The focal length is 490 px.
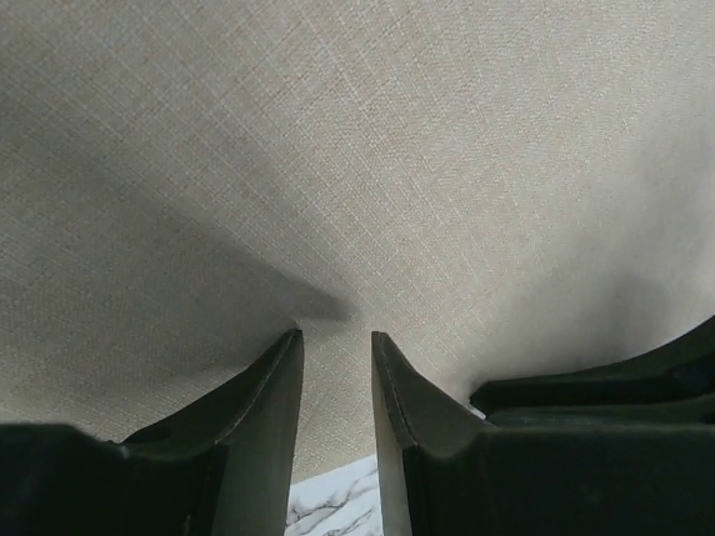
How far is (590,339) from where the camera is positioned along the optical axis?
0.837 feet

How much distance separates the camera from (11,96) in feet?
0.275

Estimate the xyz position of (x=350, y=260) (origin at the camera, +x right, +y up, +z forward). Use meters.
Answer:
(-0.002, 0.002, 0.143)

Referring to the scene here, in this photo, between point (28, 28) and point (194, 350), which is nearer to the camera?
point (28, 28)

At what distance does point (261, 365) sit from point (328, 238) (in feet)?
0.134

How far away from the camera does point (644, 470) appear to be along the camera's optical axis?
32mm

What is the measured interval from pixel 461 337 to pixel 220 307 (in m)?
0.101

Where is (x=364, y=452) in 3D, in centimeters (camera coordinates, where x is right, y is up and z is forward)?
(0.3, -7.7, 20.1)

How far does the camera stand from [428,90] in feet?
0.415

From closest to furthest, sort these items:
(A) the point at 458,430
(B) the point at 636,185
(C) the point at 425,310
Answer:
1. (A) the point at 458,430
2. (C) the point at 425,310
3. (B) the point at 636,185

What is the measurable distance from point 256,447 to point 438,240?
0.312ft

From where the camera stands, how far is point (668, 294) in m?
0.281

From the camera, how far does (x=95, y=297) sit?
11.0 cm

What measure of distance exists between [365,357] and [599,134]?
0.113 meters

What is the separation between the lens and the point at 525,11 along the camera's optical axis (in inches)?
5.11

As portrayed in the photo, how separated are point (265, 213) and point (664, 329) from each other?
11.48 inches

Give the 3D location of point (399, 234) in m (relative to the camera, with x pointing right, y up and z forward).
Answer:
(0.013, 0.010, 0.147)

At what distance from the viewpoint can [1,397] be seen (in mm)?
111

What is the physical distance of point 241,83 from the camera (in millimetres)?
102

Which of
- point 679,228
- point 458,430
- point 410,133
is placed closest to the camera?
point 458,430

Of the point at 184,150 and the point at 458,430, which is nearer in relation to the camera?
the point at 458,430

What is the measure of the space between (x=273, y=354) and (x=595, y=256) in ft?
0.523

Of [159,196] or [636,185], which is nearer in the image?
[159,196]
